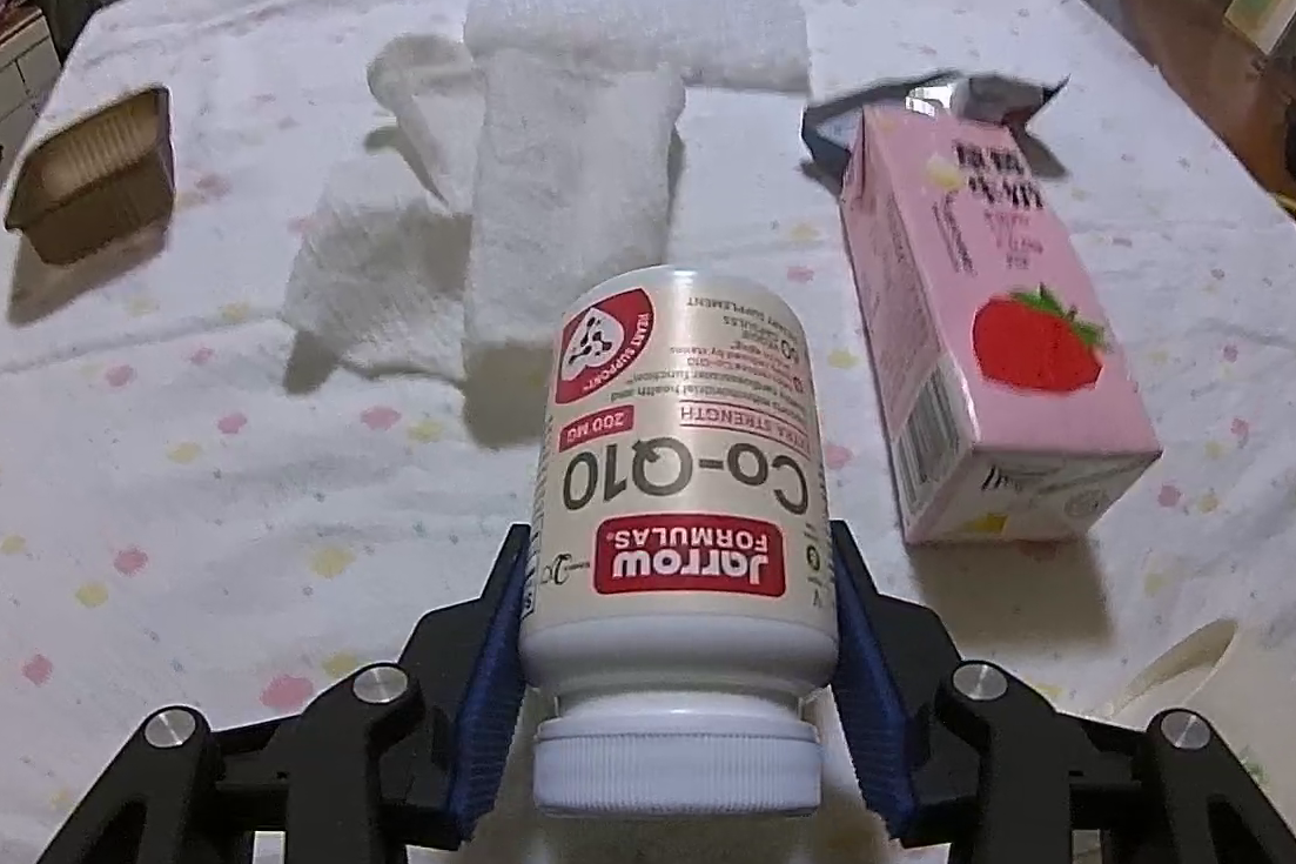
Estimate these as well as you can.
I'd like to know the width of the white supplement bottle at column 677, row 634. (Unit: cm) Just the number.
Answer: 4.1
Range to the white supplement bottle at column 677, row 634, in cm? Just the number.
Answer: 8.3
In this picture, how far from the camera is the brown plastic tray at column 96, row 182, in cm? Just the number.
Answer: 18.6
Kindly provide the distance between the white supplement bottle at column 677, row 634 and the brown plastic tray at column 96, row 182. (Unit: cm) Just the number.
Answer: 24.3
